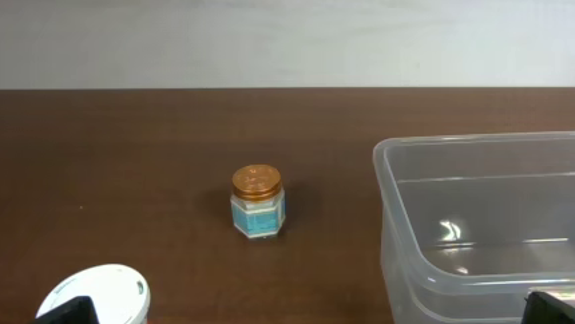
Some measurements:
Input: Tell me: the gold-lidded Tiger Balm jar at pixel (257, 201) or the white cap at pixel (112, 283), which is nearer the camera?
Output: The white cap, it seems.
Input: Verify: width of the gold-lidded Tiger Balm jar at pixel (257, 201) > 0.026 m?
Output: yes
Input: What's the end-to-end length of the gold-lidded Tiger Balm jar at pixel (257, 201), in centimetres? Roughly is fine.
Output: I'd say 6 cm.
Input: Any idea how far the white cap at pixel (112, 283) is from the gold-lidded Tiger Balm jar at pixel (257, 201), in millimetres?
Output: ~180 mm
